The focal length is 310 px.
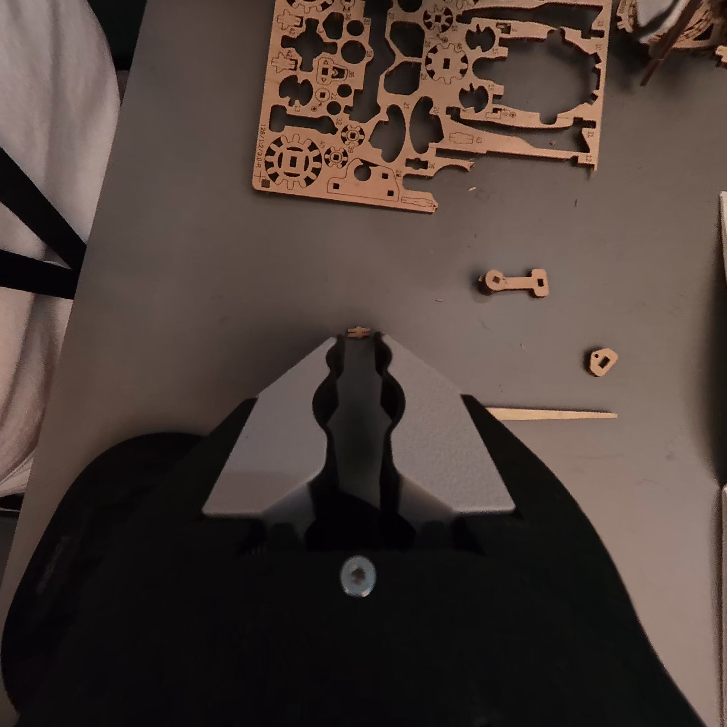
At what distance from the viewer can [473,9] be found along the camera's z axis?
16.7 cm

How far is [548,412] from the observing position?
14.6 cm

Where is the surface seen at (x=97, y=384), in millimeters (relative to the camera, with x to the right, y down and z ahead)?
(-137, 11, 157)

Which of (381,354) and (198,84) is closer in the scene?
(381,354)

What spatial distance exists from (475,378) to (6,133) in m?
0.25

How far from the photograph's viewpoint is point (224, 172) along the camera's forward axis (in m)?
0.17

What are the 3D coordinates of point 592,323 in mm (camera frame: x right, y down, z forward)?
(115, -20, 154)

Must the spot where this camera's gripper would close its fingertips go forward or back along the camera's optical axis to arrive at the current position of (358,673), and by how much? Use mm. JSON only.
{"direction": "back", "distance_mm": 113}

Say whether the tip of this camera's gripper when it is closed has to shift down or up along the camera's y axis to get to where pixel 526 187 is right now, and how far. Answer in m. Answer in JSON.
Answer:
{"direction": "up", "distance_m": 0.083}

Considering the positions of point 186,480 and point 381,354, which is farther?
point 381,354

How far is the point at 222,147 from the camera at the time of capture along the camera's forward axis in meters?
0.17

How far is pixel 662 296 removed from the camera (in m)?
0.15

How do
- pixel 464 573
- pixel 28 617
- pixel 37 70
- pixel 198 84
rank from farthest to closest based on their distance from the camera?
pixel 198 84
pixel 37 70
pixel 28 617
pixel 464 573

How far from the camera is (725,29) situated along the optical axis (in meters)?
0.15

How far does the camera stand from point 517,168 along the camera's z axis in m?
0.17

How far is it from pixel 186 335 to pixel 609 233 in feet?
0.75

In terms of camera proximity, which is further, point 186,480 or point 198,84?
point 198,84

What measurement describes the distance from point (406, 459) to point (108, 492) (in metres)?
0.14

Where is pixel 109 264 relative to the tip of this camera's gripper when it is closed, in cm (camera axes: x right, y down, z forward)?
(-13.7, -4.1, 1.4)

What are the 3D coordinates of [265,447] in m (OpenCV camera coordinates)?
(-0.025, 0.022, 0.078)

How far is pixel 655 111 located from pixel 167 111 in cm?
27.7

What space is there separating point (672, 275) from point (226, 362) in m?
0.23

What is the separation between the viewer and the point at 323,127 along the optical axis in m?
0.17

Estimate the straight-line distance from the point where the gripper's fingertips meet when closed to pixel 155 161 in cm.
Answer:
15.7

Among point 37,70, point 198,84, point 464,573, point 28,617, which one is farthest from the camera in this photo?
point 198,84

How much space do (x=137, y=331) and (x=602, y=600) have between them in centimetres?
20.1

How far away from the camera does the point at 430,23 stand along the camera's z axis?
0.550ft
